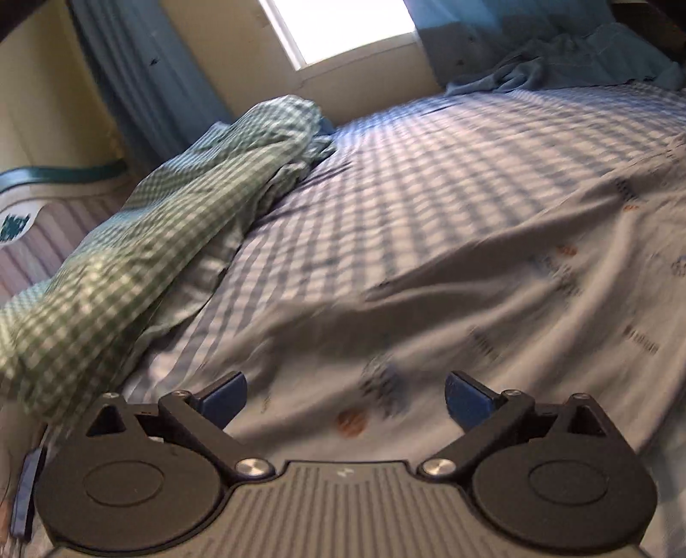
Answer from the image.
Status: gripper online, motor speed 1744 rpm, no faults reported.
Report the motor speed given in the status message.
The motor speed is 1744 rpm.

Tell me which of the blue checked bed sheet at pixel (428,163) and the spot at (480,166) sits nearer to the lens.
The spot at (480,166) is closer.

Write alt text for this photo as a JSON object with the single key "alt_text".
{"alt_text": "A gripper in front of a bed with checked bedding and a rumpled grey printed cloth, with a bright window behind."}

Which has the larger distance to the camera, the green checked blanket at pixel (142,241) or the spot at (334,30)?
Looks like the spot at (334,30).

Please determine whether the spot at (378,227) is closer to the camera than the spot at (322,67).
yes

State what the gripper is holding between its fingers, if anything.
The gripper isn't holding anything between its fingers.

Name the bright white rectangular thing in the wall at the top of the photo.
A window

